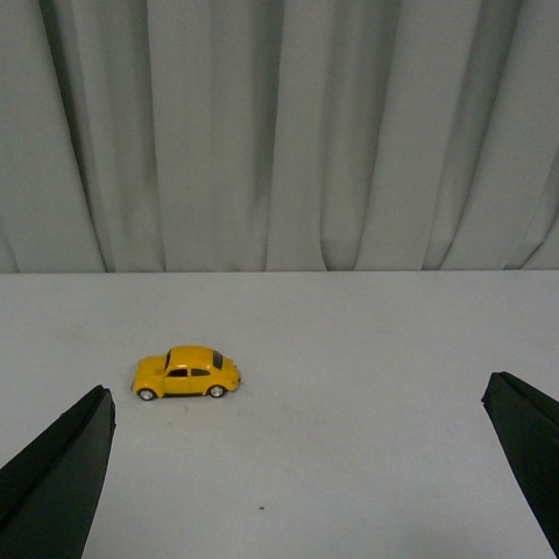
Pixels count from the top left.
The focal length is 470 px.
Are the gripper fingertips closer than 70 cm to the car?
Yes.
